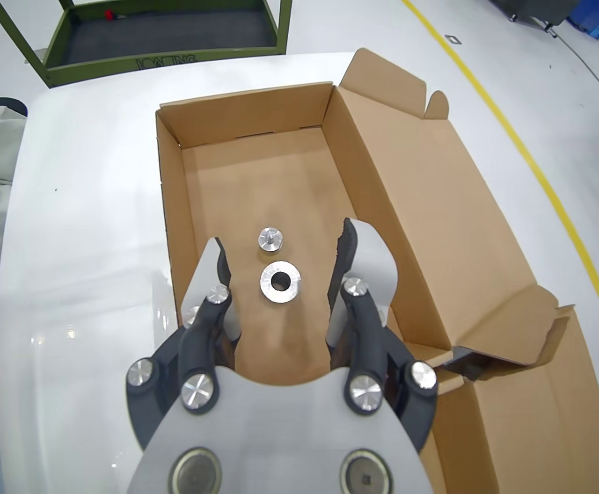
Operator: Please tell me the depth of the surface at (146, 219) as seen from the camera. I need it in cm.
Robot: 26.8
Operator: Please tell me the depth of the surface at (106, 303) as seen from the camera. I need it in cm.
Robot: 23.4
Operator: Please tell me the depth of the surface at (531, 189) as seen from the camera. I need it in cm.
Robot: 116.3
Operator: Please tell me the depth of the surface at (431, 229) as seen from the camera. I need it in cm.
Robot: 23.3
Operator: Please tell me the depth of the surface at (235, 94) as seen from the camera. I need it in cm.
Robot: 25.3
Operator: Please tell me the depth of the surface at (425, 196) as seen from the camera. I need it in cm.
Robot: 25.6
Operator: If you stretched a string from the surface at (106, 303) straight to the surface at (260, 392), how long would it be (cm)?
Robot: 26.5
